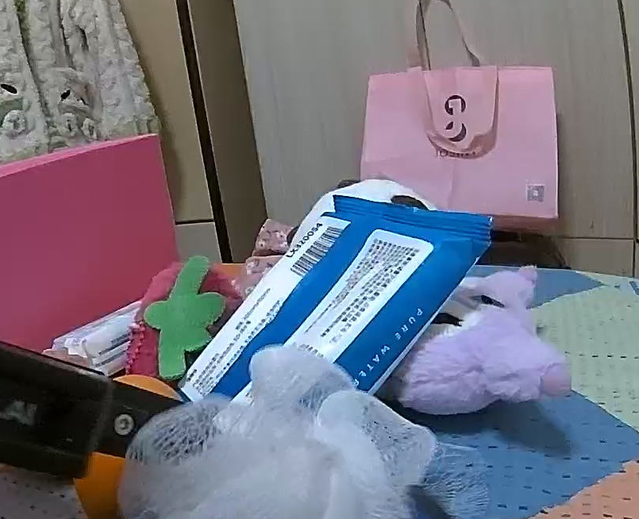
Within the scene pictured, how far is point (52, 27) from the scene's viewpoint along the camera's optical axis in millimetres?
1058

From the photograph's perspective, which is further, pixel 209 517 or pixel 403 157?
pixel 403 157

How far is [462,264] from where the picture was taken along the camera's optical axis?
7.51 inches

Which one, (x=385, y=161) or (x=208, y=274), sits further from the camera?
(x=385, y=161)

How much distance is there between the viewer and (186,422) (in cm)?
12.2

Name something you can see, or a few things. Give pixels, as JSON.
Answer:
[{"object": "mesh pouf", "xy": [267, 484]}]

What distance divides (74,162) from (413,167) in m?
0.662

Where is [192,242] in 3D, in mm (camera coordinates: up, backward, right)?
(44, -1375, -296)

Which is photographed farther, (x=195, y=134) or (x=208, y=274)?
(x=195, y=134)

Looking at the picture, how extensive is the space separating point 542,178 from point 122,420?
0.827m

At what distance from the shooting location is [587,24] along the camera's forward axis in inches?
34.42

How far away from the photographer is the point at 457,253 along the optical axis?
0.190m

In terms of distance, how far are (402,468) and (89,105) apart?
118.0 centimetres

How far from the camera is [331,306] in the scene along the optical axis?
198mm

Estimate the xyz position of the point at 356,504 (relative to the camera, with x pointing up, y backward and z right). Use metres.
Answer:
(-0.051, -0.116, 0.008)

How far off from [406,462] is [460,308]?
0.256 feet

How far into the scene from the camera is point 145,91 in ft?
3.857

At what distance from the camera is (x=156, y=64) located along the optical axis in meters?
1.264
